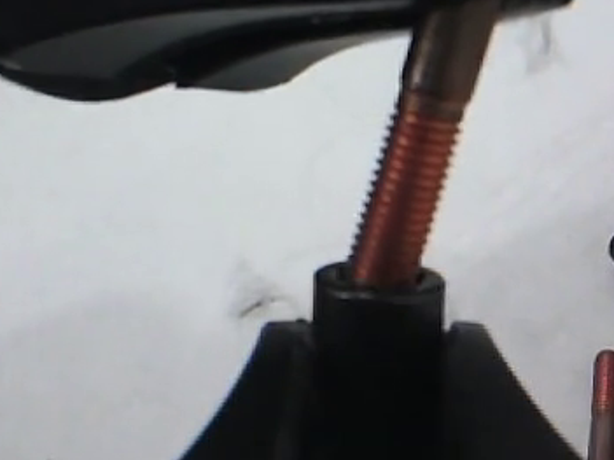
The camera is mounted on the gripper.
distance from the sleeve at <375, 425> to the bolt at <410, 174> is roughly 0.031 metres
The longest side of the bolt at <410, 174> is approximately 0.037 metres.
